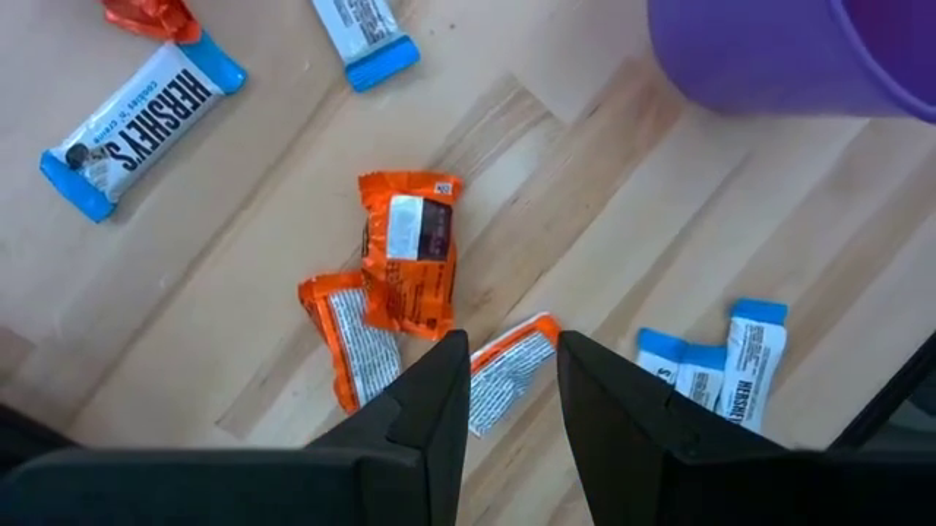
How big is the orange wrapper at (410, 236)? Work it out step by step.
Real size ≈ 8.0 cm
Edges: (410, 173), (410, 332)
Apparent size = 332 - 173 = 159 px
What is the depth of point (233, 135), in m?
0.218
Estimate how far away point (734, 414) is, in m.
0.273
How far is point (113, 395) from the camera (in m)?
0.234
